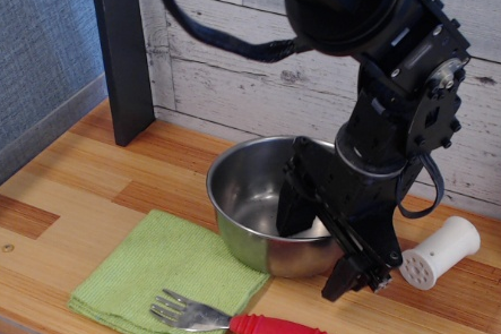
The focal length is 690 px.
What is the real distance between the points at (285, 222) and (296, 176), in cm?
3.5
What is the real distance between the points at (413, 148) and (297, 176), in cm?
9.7
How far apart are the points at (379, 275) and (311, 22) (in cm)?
18.3
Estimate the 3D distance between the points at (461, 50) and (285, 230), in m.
0.186
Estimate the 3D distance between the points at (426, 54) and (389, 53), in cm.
1.7
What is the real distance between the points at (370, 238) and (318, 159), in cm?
6.1
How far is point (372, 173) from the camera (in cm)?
35.3
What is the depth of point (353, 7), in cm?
22.9
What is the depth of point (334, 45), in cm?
24.5
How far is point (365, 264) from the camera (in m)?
0.395
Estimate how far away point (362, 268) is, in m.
0.393
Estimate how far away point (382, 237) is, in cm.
39.0
